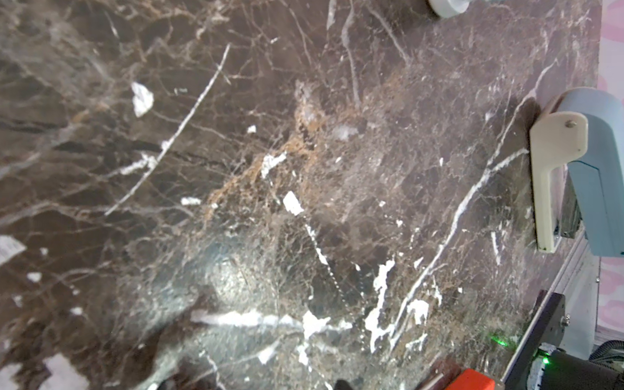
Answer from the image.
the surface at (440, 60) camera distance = 201 millimetres
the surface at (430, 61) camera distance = 195 millimetres
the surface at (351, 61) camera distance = 149 millimetres
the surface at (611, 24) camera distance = 492 millimetres
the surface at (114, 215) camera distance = 82 millimetres
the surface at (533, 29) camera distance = 294 millimetres
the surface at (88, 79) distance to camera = 76 millimetres
